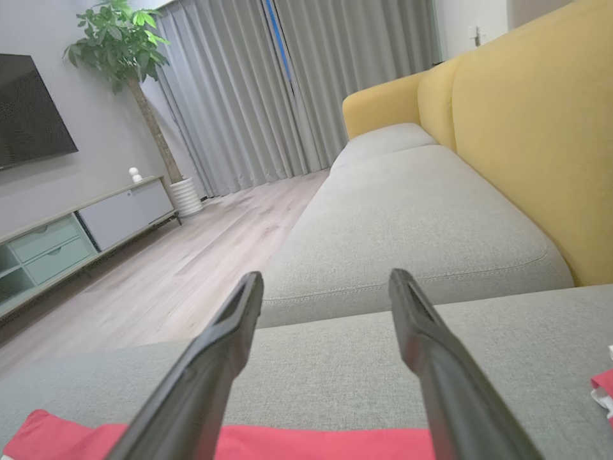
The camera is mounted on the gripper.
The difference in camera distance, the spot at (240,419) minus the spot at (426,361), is 0.202 m.
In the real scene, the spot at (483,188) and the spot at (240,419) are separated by 0.703 m, point to point.
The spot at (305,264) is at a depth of 0.615 m.
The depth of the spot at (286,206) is 2.569 m.
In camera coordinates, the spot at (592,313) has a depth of 0.285 m.
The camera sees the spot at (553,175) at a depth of 0.502 m.
